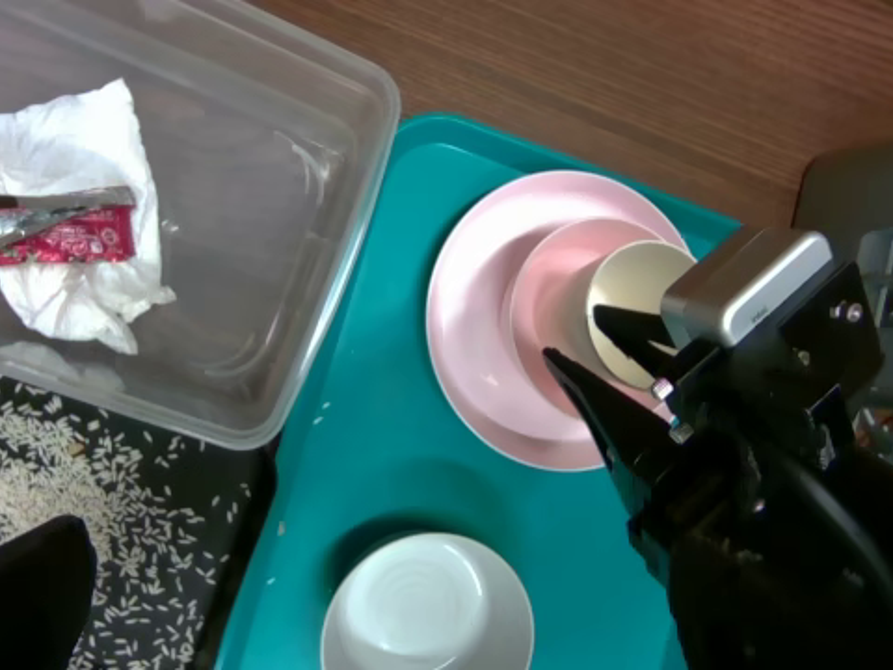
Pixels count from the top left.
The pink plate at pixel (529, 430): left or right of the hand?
right
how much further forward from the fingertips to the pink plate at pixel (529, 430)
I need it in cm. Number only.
24.7
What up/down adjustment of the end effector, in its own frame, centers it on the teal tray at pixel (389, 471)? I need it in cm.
down 16.9
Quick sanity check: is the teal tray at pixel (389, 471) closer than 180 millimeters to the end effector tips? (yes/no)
no
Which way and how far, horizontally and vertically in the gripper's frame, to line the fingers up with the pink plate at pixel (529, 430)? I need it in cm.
right 9.1 and down 14.9
